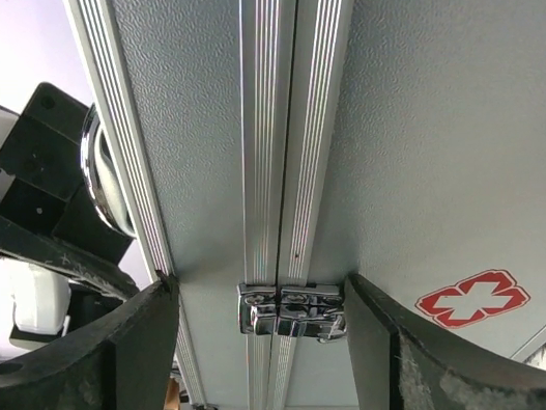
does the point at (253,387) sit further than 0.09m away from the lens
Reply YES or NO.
YES.
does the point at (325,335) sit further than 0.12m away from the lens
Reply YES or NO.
YES.
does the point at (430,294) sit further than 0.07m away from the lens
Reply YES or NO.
YES.
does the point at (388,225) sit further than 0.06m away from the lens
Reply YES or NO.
YES.
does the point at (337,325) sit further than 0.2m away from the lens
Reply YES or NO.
NO.
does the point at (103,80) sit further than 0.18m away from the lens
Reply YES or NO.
NO.
